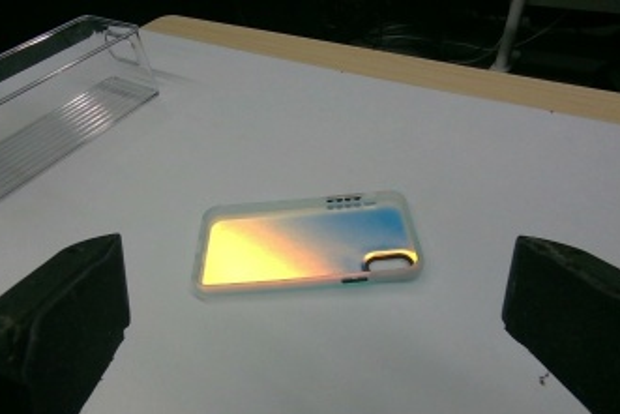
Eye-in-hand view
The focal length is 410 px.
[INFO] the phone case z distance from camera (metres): 0.279
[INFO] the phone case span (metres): 0.149
